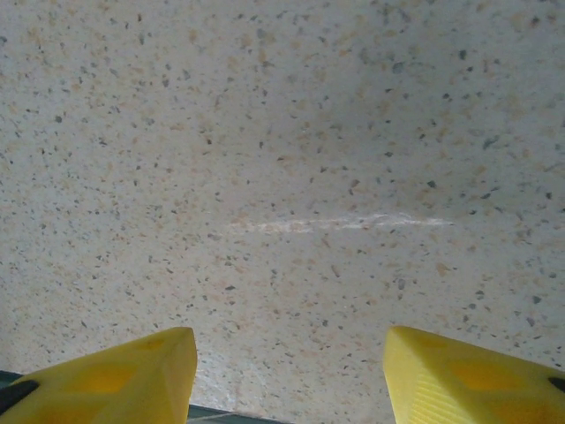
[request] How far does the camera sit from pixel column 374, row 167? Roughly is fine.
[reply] 121 millimetres
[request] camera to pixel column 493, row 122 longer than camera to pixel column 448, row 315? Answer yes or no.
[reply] no
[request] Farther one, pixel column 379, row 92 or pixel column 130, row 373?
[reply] pixel column 379, row 92
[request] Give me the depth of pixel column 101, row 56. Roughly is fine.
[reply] 135 millimetres
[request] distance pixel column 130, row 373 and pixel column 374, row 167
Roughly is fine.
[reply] 95 millimetres
